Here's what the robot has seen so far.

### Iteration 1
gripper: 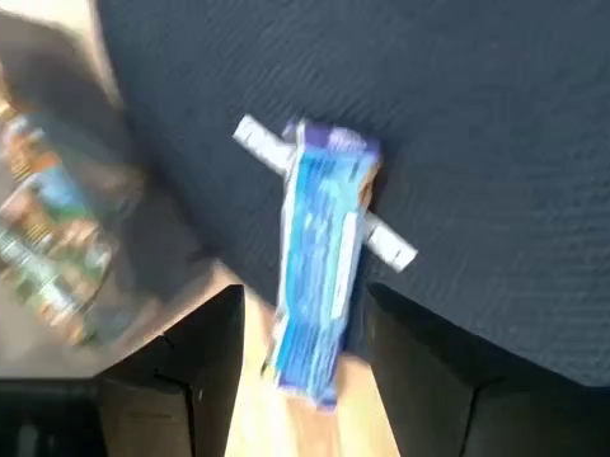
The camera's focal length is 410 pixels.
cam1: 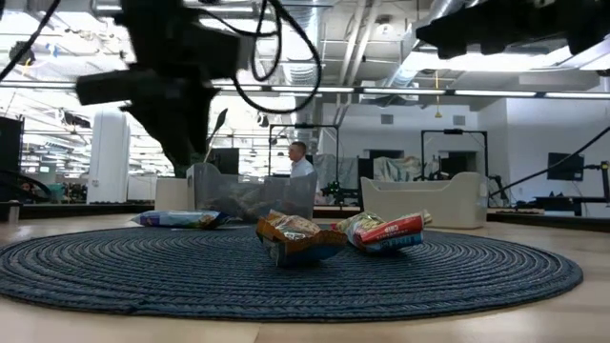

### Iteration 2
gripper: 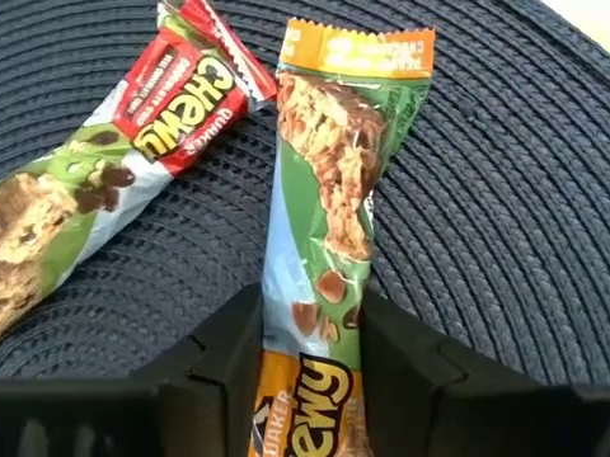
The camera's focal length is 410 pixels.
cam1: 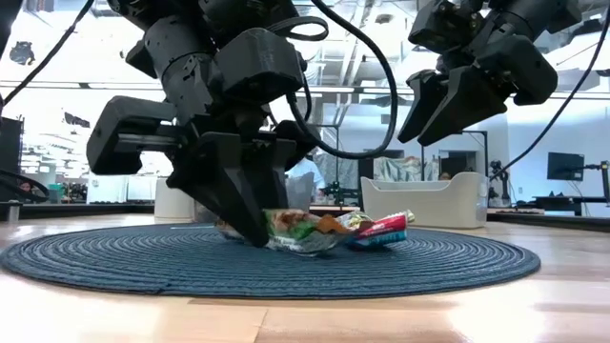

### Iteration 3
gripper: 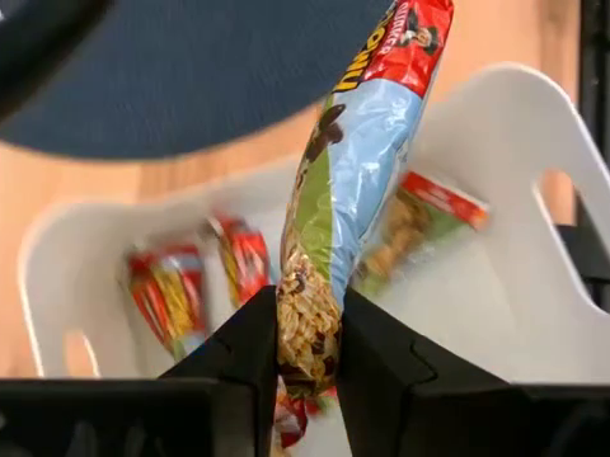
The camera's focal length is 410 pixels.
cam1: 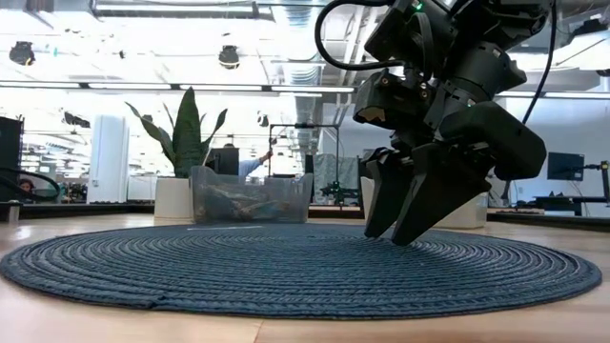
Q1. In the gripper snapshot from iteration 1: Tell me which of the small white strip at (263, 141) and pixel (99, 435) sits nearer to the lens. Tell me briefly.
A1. Pixel (99, 435), I think.

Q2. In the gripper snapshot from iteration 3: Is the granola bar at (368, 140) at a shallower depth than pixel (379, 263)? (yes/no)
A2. yes

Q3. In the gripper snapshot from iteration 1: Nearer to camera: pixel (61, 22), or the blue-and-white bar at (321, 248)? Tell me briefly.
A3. The blue-and-white bar at (321, 248).

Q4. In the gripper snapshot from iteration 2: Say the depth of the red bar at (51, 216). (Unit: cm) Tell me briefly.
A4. Estimated at 10.2 cm.

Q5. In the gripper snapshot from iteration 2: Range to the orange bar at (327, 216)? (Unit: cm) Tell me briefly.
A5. Somewhere near 9.3 cm.

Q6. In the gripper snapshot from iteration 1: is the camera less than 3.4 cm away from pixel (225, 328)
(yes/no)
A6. no

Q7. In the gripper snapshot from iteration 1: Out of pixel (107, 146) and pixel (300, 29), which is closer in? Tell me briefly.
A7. Should be pixel (300, 29).

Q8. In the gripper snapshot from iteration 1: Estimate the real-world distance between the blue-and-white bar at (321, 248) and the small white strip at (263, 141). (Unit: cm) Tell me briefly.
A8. The distance is about 5.8 cm.

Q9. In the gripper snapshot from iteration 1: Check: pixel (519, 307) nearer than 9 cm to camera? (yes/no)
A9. no

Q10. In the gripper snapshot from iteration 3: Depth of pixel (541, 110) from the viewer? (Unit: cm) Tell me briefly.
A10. Pixel (541, 110) sits about 14.9 cm away.

